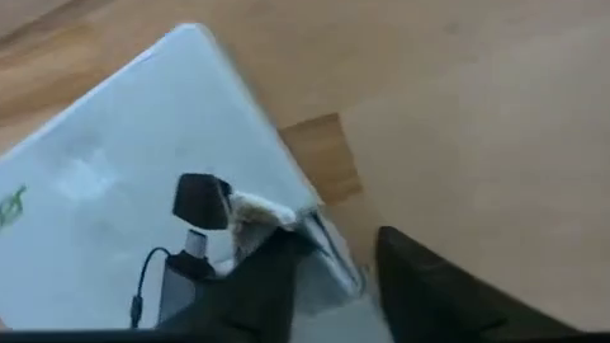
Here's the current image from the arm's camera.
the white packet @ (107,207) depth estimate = 10.3 centimeters
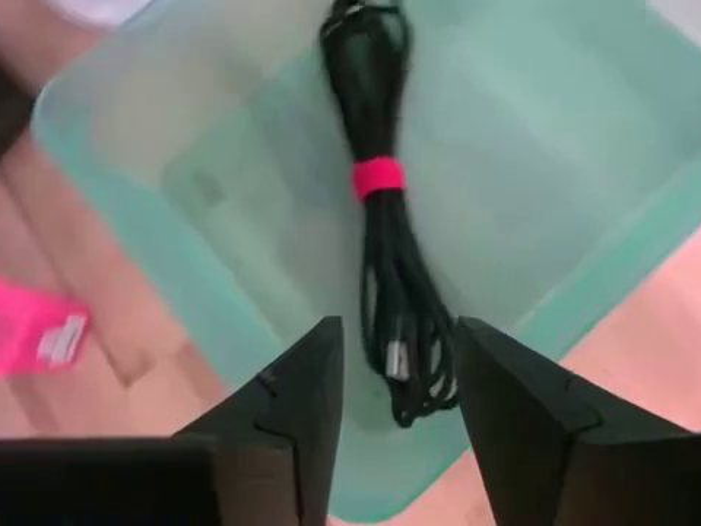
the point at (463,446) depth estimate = 19.3 centimeters
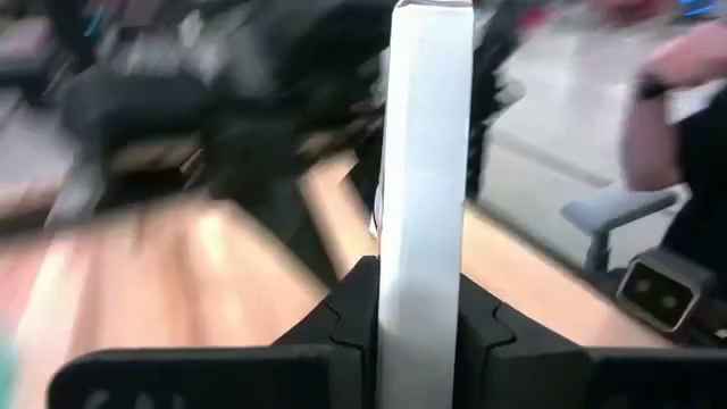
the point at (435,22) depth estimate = 6.9 centimeters
